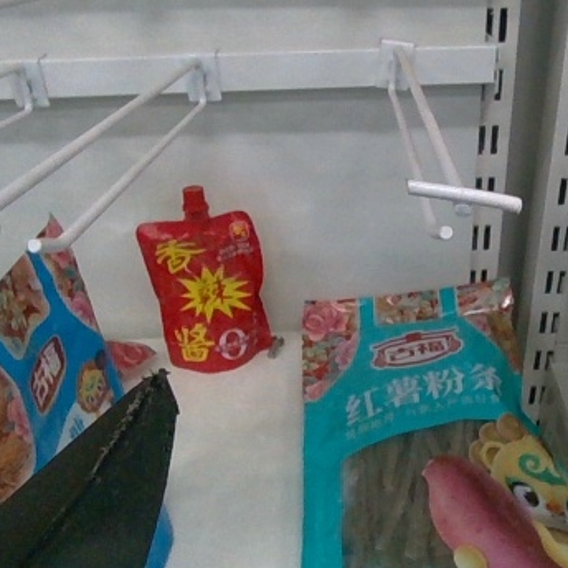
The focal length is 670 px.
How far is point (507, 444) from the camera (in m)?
0.460
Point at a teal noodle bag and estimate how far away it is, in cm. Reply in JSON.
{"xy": [451, 487], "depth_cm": 42.5}
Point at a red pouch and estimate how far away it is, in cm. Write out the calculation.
Location: (207, 293)
Endpoints: (155, 293), (261, 263)
Size in pixels = sqrt((261 - 155)**2 + (293 - 263)**2) = 110 px
Physical size ~ 9.3 cm
Depth = focal length * physical size / size in pixels = 670 * 9.3 / 110 = 56.6 cm
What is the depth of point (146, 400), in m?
0.089
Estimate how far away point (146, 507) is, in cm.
8.8
